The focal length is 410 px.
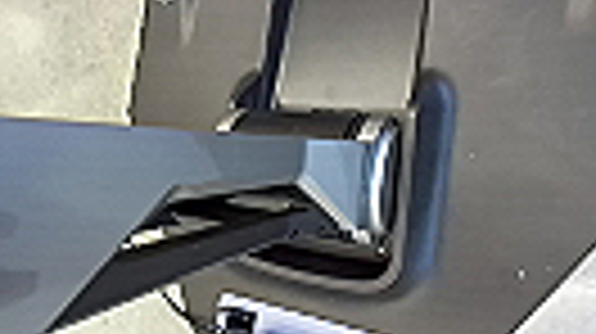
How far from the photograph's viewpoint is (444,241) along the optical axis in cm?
36.9

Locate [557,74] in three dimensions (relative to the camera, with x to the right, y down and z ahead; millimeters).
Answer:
(230, -82, 348)

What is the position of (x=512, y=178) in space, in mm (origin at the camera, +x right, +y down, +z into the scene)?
(191, 10, 352)

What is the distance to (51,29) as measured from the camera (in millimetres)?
1121

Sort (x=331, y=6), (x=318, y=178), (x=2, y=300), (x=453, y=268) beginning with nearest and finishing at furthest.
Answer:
(x=2, y=300), (x=318, y=178), (x=453, y=268), (x=331, y=6)

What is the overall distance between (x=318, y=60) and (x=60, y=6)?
915 millimetres

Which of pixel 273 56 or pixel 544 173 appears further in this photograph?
pixel 273 56

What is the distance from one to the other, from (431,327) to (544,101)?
0.229 m

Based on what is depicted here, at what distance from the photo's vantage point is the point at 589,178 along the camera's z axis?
1.073 ft

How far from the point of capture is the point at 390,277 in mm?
365

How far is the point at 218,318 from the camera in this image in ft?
1.635

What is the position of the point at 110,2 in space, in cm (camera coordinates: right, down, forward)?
(-44.2, -39.2, 100.3)

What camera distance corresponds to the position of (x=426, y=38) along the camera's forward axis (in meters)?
0.402

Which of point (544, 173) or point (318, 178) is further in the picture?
point (544, 173)

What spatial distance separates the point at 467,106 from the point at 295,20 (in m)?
0.256

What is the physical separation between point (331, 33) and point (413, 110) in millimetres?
192

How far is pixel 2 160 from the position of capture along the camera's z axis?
11.6 cm

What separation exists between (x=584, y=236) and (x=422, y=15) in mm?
271

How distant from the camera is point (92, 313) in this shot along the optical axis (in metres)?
0.149

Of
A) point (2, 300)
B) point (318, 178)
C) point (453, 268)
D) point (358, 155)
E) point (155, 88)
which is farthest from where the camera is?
point (155, 88)

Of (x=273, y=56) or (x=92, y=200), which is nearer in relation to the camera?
(x=92, y=200)

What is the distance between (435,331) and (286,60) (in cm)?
35.5

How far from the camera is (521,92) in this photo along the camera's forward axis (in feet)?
1.177
